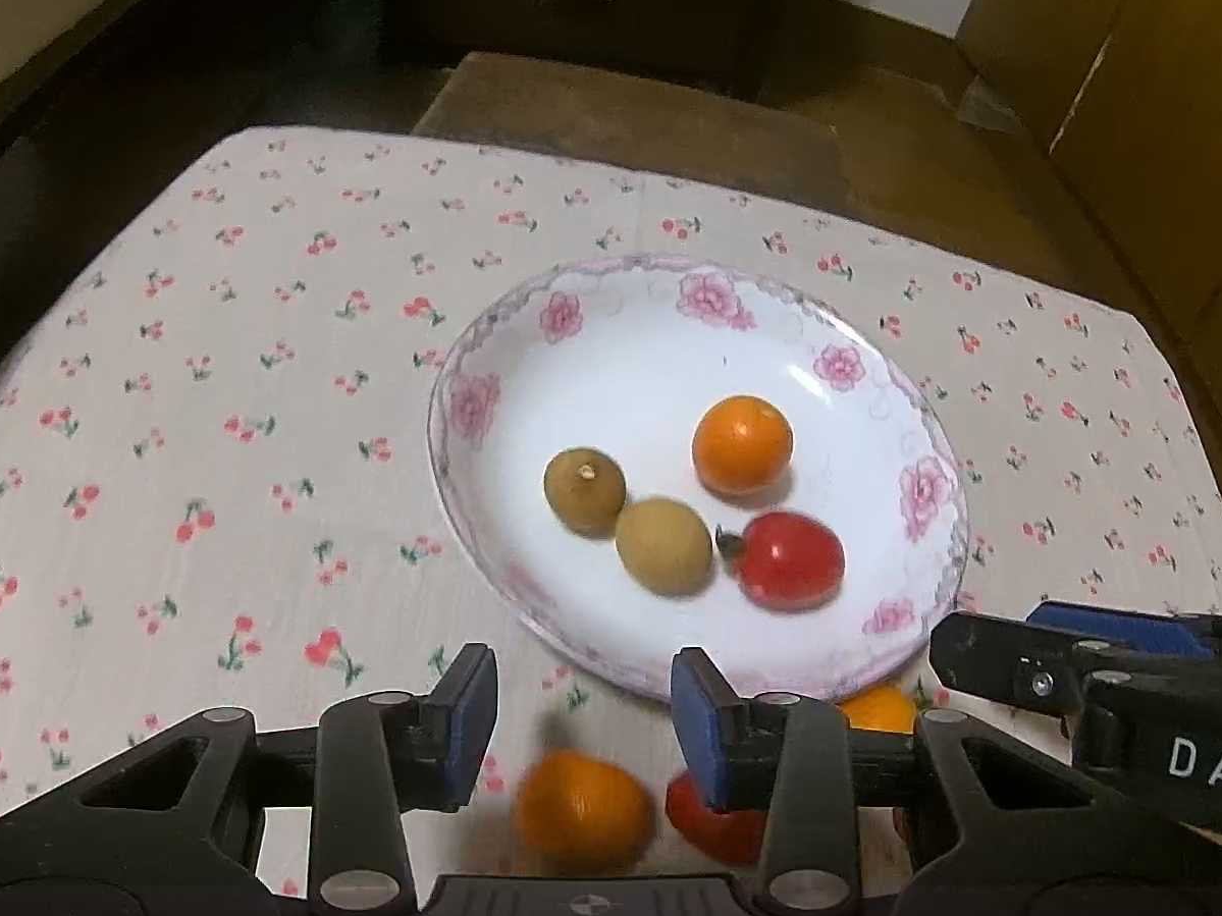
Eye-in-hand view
### Would tapping the cherry-print cloth near (186,506) from the right move it closer to the middle of the image? Format: JSON
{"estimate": "no"}

### In a per-half count of items, which half's total, left or right, does the cherry-print cloth near (186,506) not add to? Format: JSON
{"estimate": "right"}

